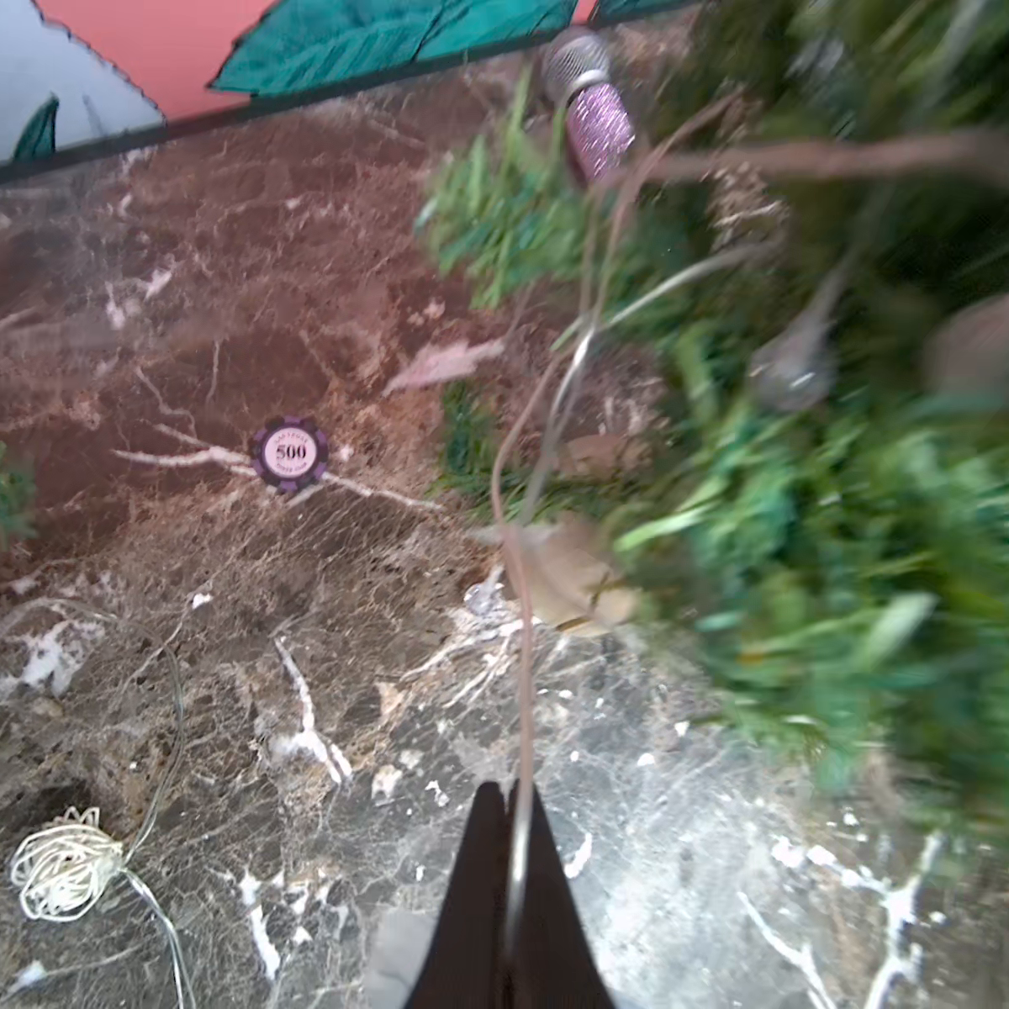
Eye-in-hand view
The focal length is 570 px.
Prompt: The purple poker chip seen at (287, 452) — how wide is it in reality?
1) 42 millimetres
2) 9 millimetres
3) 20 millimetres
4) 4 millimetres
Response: 1)

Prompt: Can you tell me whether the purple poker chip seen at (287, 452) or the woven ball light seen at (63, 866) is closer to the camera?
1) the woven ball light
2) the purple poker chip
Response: 1)

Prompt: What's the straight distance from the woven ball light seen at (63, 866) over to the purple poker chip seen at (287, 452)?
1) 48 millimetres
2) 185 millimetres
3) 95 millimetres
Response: 2)

